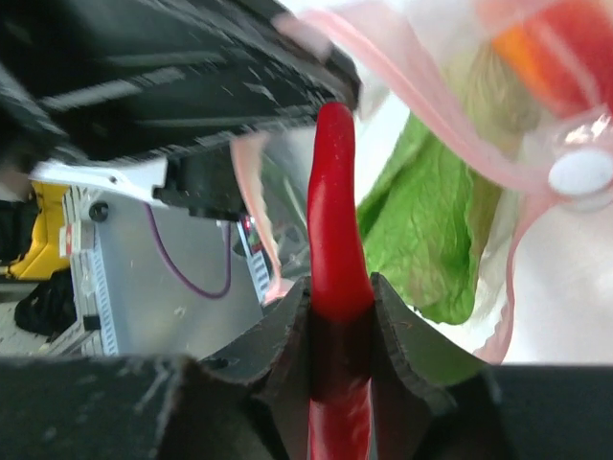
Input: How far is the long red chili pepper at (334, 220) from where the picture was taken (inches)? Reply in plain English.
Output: Maybe 4.3 inches.
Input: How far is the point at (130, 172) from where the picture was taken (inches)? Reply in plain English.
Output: Maybe 15.2 inches.
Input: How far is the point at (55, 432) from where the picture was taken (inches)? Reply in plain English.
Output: Maybe 1.2 inches.
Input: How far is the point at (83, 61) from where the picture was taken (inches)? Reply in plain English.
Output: Maybe 4.4 inches.
